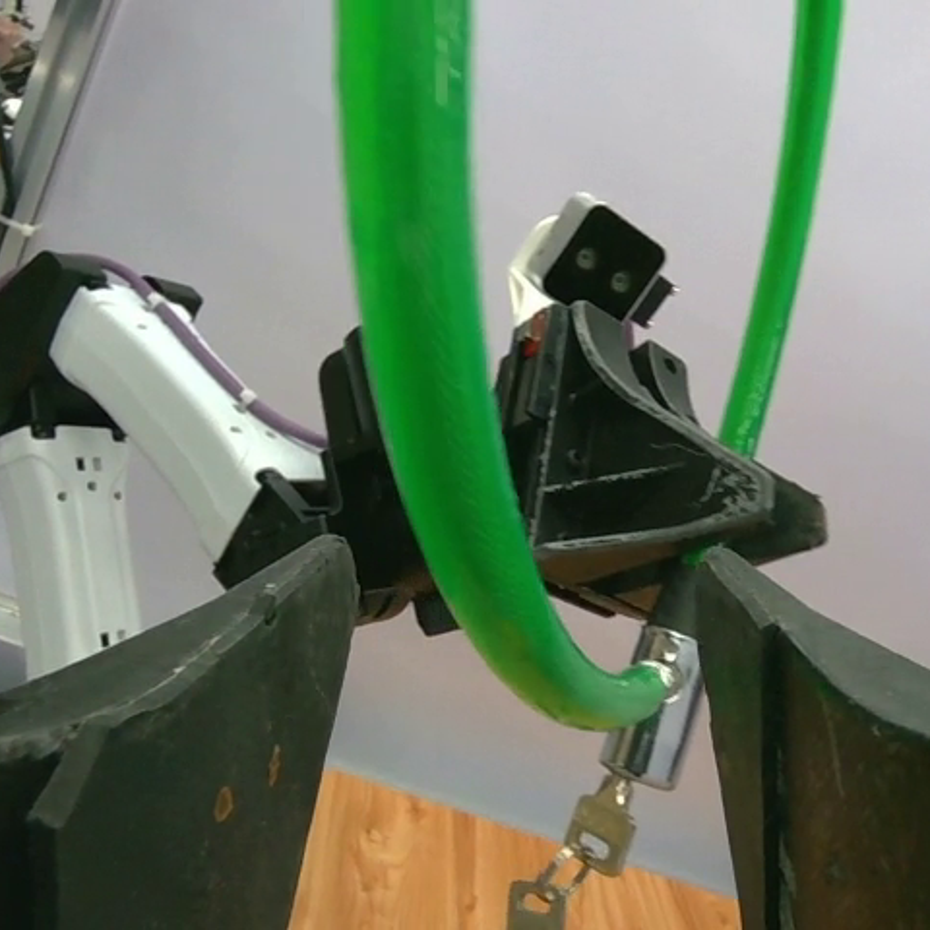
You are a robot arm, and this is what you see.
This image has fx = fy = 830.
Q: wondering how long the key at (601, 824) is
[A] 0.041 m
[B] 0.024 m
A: [B]
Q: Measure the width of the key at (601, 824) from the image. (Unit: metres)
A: 0.016 m.
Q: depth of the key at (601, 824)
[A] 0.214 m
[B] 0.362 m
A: [A]
